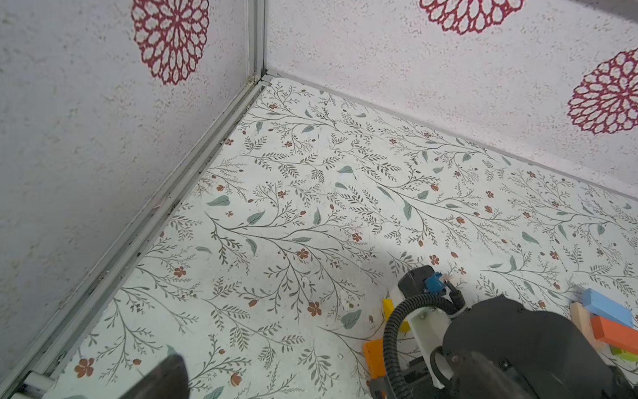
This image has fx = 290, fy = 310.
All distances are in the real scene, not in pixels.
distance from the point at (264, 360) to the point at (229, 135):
14 in
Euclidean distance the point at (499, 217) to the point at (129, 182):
25 in
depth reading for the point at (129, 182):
17 in
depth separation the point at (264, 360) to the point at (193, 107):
8 in
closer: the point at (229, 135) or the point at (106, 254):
the point at (106, 254)
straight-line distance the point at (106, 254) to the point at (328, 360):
13 in
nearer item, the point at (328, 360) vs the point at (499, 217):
the point at (328, 360)
